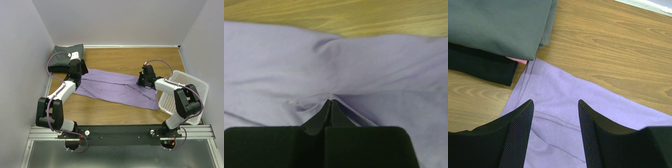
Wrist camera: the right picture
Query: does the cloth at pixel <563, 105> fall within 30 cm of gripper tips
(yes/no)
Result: yes
